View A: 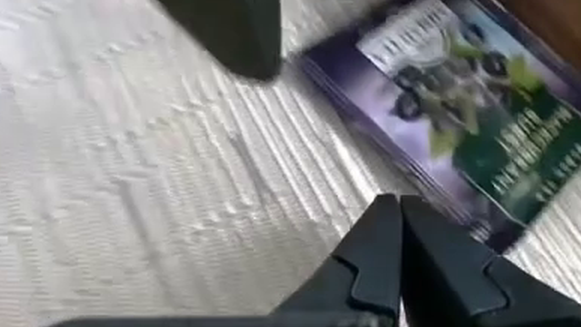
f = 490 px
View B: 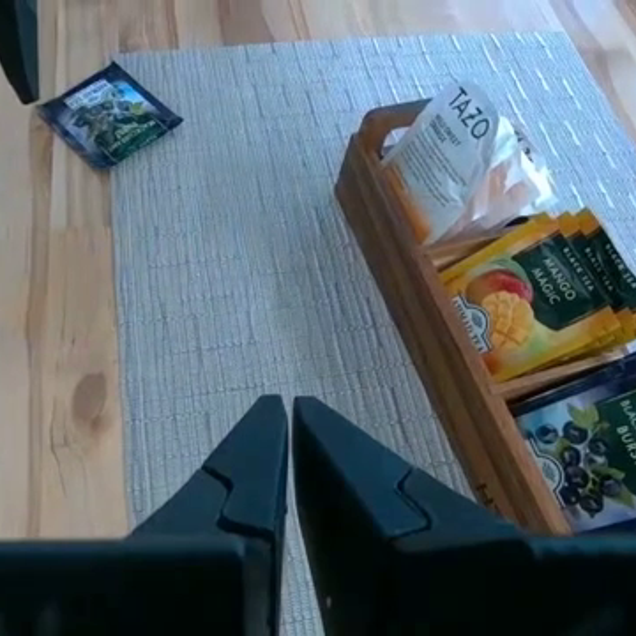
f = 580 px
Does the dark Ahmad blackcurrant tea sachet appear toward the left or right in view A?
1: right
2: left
1
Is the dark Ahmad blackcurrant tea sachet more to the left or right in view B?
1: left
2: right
1
